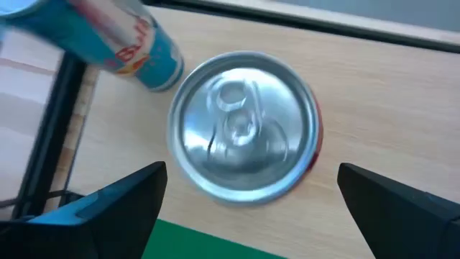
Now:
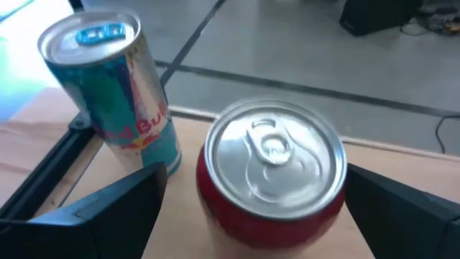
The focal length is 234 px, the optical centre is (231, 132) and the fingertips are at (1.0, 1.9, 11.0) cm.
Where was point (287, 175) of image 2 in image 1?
[253, 151]
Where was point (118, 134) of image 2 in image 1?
[104, 65]
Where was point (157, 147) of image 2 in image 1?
[150, 67]
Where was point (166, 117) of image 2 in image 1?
[152, 26]
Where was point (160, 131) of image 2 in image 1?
[148, 52]
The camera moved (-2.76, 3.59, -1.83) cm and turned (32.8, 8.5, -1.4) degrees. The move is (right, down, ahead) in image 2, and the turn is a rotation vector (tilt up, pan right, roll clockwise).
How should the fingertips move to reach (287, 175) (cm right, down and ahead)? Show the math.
In image 1: (253, 151)
Lens distortion: small
Corrected for the turn = (253, 151) rotated by (-32.8, -8.5, 1.4) degrees = (216, 311)
Shift in y = 311 − 175 = 136 px
Pixels from centre = 311 − 132 = 179 px
Depth = (focal length × move down − pixels from centre × move ahead) ÷ shift = (234 × 3.59 − 179 × (-1.83)) ÷ 136 = (840.06 − (-327.57)) ÷ 136 = 1167.63 ÷ 136 = 8.6 cm
Right of the camera = (x − centre x) × depth ÷ focal length = (287 − 231) × 8.6 ÷ 234 = 2.1 cm
Down from the camera = (y − centre y) × depth ÷ focal length = (175 − 132) × 8.6 ÷ 234 = 1.6 cm
From the fingertips = (right, down, depth) − fingertips = (2.1, 1.6, 8.6) − (1.0, 1.9, 11.0) = (1.1, -0.3, -2.4) cm
Would closing now pinch that exact spot? maybe
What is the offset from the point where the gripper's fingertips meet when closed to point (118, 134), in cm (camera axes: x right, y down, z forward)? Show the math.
In image 1: (104, 65)
Lens distortion: small
Corrected for the turn = (104, 65) rotated by (-32.8, -8.5, 1.4) degrees = (55, 199)
Shift in y = 199 − 134 = 65 px
Pixels from centre = 199 − 132 = 67 px
Depth = (focal length × move down − pixels from centre × move ahead) ÷ shift = (234 × 3.59 − 67 × (-1.83)) ÷ 65 = (840.06 − (-122.61)) ÷ 65 = 962.67 ÷ 65 = 14.8 cm
Right of the camera = (x − centre x) × depth ÷ focal length = (118 − 231) × 14.8 ÷ 234 = -7.1 cm
Down from the camera = (y − centre y) × depth ÷ focal length = (134 − 132) × 14.8 ÷ 234 = 0.1 cm
From the fingertips = (right, down, depth) − fingertips = (-7.1, 0.1, 14.8) − (1.0, 1.9, 11.0) = (-8.1, -1.8, 3.8) cm
Would closing now pinch that exact spot? no
